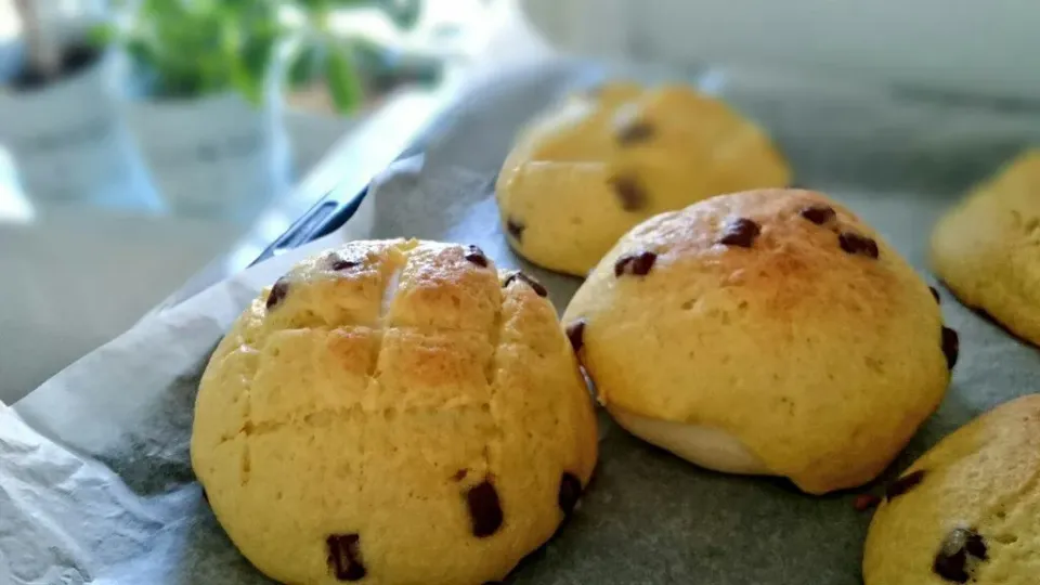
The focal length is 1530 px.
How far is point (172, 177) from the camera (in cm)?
54.7
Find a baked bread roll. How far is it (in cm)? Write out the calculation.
Location: (765, 339)
Endpoints: (573, 300), (947, 378)
Span in the image = √((947 − 573)² + (378 − 300)²) = 382 px
Actual span ≈ 9.3 cm
Distance from the camera = focal length × actual span ÷ span in the image = 1530 × 9.3 ÷ 382 = 37.2 cm
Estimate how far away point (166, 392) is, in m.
0.380
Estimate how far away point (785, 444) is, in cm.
36.7
